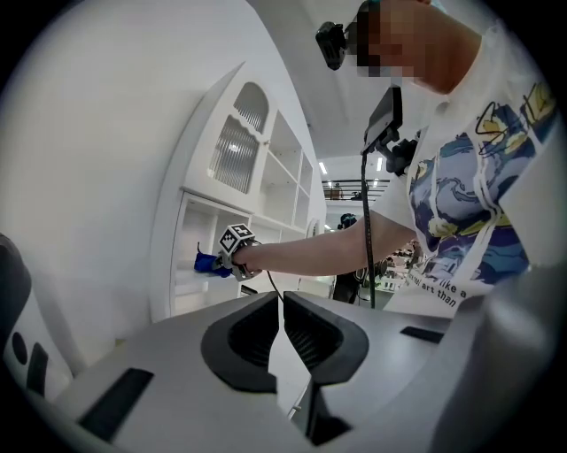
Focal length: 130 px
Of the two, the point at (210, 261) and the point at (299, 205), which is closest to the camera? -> point at (210, 261)
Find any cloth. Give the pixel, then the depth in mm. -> (205, 263), 421mm
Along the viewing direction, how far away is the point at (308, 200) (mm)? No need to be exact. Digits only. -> 1151
